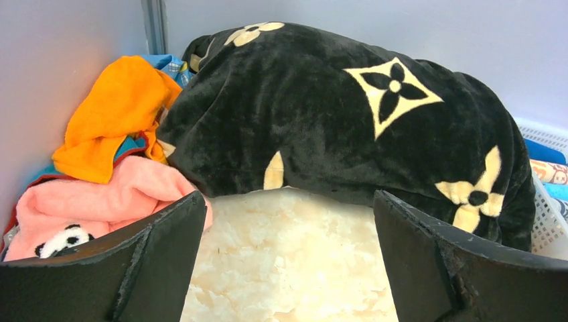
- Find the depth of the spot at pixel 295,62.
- 40.2 cm.
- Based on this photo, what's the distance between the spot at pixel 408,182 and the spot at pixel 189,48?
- 51.6 cm.
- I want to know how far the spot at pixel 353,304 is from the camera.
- 41.0 cm.
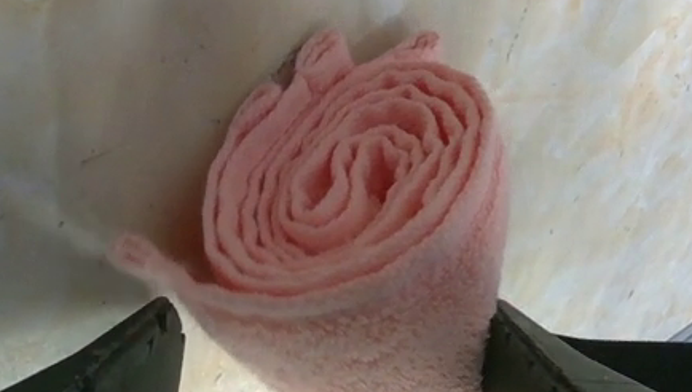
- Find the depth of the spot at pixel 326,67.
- 14.8 cm.
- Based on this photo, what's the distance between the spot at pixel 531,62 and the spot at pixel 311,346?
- 13.1 cm.
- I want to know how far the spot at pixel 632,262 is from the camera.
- 38.7 cm.
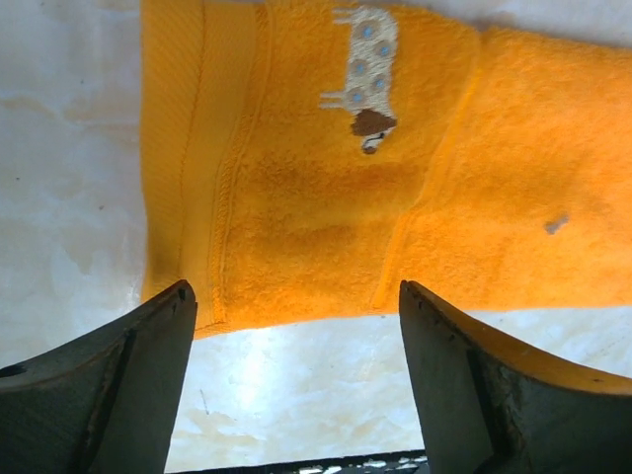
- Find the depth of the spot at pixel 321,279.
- 17.8 cm.
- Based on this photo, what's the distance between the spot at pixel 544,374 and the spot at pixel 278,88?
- 10.3 cm.
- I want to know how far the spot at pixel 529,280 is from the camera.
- 21.4 cm.
